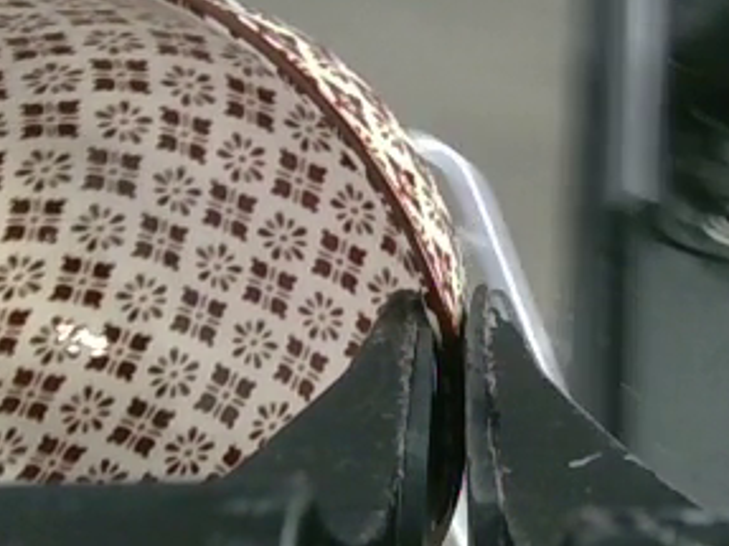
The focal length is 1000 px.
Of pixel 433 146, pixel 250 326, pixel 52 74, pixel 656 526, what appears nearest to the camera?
pixel 656 526

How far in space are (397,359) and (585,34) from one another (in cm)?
43.3

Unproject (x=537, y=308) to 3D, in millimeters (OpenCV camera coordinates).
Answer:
(78, 16, 446)

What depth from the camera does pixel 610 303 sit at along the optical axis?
1.525 feet

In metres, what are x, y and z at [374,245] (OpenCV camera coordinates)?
(0.002, -0.005, 0.176)

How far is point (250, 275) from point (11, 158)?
4.8 cm

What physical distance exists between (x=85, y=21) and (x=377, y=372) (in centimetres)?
8.6

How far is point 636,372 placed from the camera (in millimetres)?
456

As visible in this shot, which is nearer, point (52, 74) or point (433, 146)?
point (52, 74)

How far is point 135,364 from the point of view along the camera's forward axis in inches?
7.88

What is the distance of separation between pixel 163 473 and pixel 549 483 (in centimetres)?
13.0

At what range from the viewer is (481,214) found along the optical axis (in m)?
0.450

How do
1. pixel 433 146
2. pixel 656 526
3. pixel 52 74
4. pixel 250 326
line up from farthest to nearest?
pixel 433 146
pixel 250 326
pixel 52 74
pixel 656 526

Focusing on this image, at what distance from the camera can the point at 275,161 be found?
0.603 ft

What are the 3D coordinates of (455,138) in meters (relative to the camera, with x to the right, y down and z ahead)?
(0.043, -0.063, 0.459)

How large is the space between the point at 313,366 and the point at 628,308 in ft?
1.016

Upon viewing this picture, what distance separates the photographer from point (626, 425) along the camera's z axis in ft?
1.462

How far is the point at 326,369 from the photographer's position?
0.186m

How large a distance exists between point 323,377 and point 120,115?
60 millimetres

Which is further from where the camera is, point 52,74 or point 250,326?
point 250,326

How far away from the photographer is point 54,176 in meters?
0.188

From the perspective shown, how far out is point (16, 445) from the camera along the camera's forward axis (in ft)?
0.646

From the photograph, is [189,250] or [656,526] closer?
[656,526]
